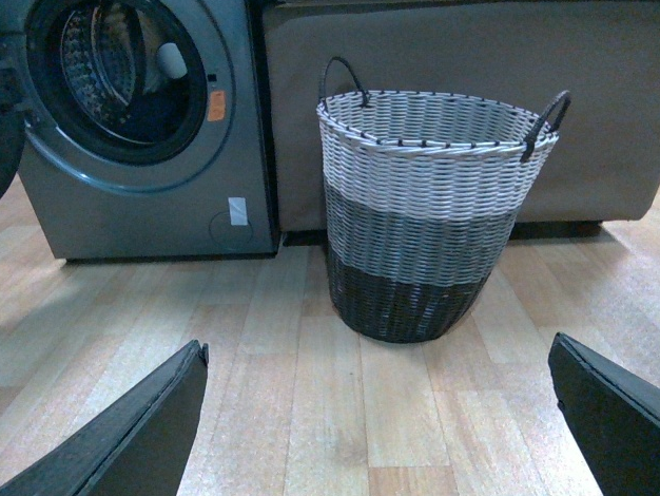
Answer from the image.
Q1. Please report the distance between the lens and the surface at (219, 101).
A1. Close to 88.7 cm.

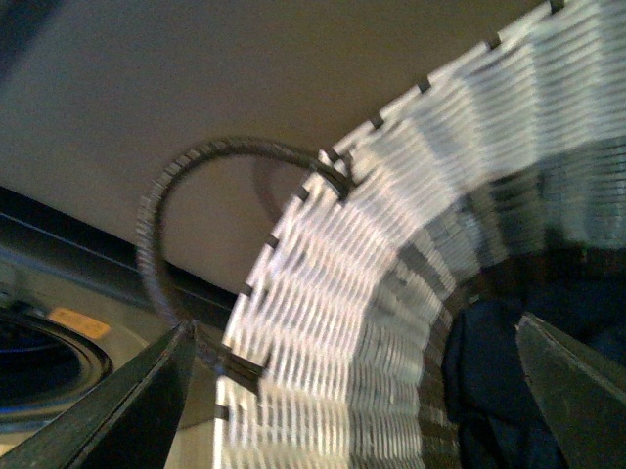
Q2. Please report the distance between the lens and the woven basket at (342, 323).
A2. Close to 30.1 cm.

